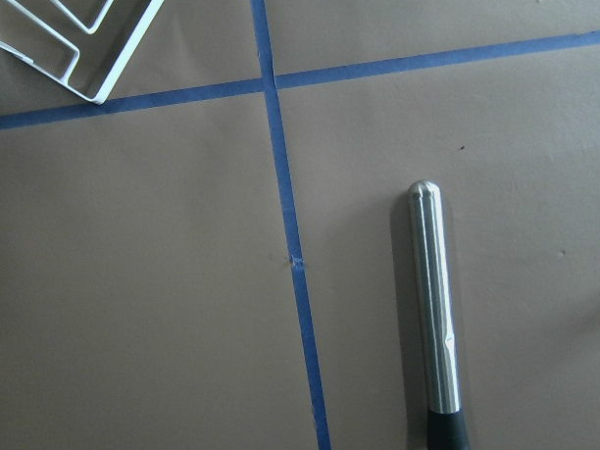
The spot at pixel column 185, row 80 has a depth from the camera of thirty-three centimetres.
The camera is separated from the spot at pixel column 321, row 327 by thirty-five centimetres.
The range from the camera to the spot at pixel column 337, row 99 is thirty-three centimetres.
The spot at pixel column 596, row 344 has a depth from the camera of thirty-six centimetres.
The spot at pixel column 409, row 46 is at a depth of thirty-three centimetres.
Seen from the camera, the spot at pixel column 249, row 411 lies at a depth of thirty-five centimetres.
